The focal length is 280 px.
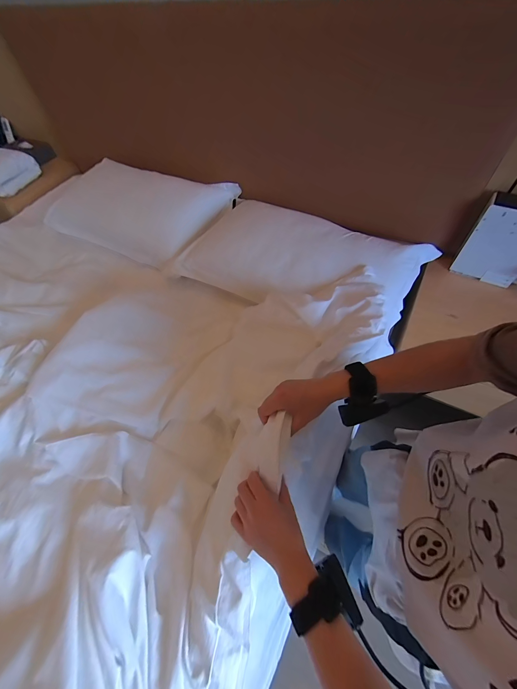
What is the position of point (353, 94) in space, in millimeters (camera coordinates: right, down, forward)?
(235, -621, 695)

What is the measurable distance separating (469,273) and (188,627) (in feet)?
3.707

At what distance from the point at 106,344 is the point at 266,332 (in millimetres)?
400

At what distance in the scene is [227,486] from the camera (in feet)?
1.631

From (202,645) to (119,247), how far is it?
1.366 m

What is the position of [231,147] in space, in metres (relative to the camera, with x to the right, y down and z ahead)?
(-0.113, -0.840, 1.193)

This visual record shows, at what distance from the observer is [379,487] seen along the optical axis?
48.3 centimetres

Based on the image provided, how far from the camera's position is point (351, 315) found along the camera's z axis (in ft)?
2.198

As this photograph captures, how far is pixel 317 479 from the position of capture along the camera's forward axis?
2.149 ft

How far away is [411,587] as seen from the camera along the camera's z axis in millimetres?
260

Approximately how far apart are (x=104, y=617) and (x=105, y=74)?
163.3 centimetres

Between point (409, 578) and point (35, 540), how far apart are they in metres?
0.648

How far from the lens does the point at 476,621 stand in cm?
20.4

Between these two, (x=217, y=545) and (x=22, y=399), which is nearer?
(x=217, y=545)

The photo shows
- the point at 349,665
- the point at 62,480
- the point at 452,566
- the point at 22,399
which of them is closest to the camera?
the point at 452,566

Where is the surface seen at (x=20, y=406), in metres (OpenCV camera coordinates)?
(-0.566, 0.148, 0.666)

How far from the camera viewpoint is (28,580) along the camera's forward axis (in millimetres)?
497

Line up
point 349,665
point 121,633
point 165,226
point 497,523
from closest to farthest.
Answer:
point 497,523
point 349,665
point 121,633
point 165,226

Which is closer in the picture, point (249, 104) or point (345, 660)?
point (345, 660)

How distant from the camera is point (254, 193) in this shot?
4.713ft

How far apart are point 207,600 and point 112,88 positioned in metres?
1.659

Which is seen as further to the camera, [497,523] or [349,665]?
[349,665]

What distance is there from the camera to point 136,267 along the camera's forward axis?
1.027 m
